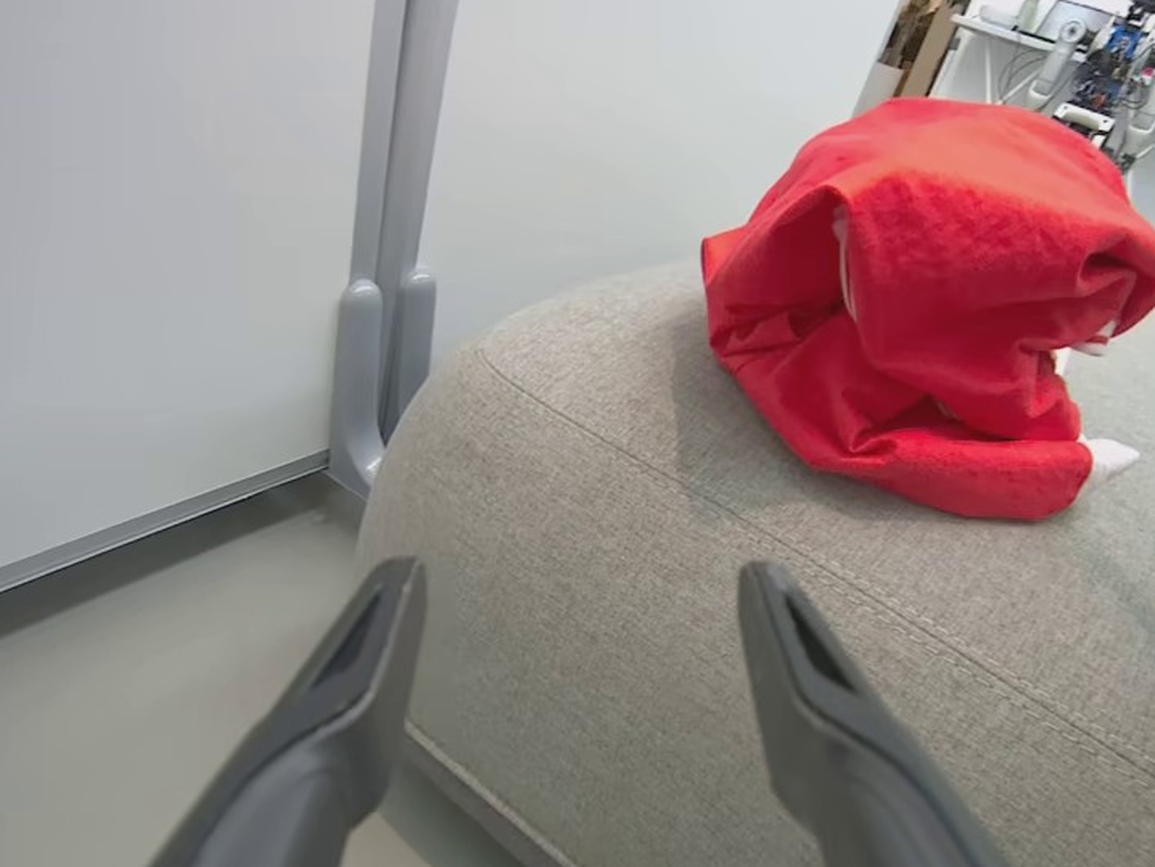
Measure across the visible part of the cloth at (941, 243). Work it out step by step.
Actual size ≈ 14.8 cm
Opposite edges: (881, 484), (976, 105)
Size in pixels = √((976 − 881)² + (484 − 105)²) = 391 px
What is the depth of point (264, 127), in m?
0.504
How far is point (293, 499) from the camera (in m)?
0.771
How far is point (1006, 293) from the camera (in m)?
0.270
